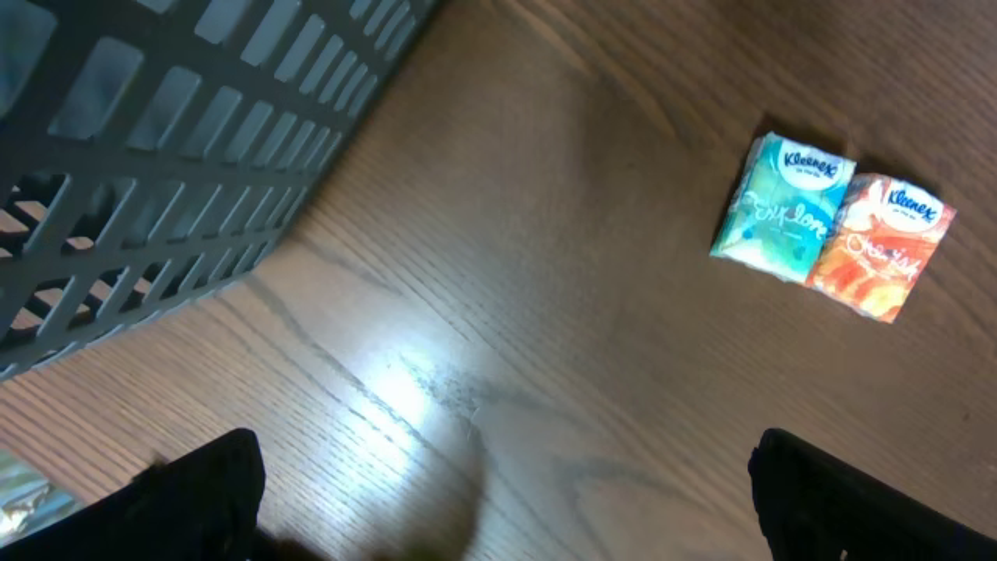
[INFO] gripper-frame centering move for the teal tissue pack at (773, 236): Right 6.0 inches, down 1.2 inches.
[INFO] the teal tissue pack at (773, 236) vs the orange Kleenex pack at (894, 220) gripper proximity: The teal tissue pack.
